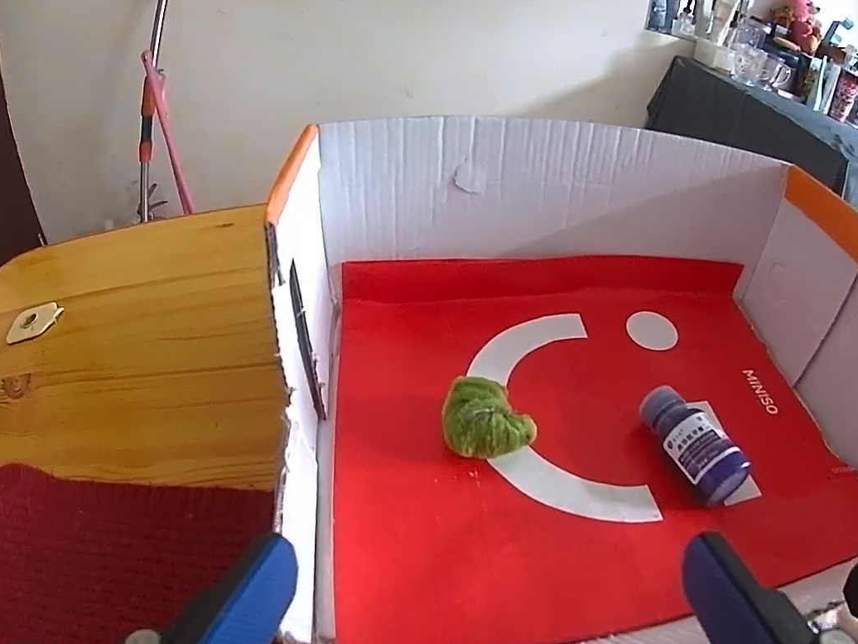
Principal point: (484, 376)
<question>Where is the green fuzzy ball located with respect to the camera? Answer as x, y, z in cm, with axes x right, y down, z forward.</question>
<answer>(-0.1, 0.9, 20.4)</answer>
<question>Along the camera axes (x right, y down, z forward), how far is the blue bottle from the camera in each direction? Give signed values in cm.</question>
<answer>(8.9, 2.1, 20.4)</answer>
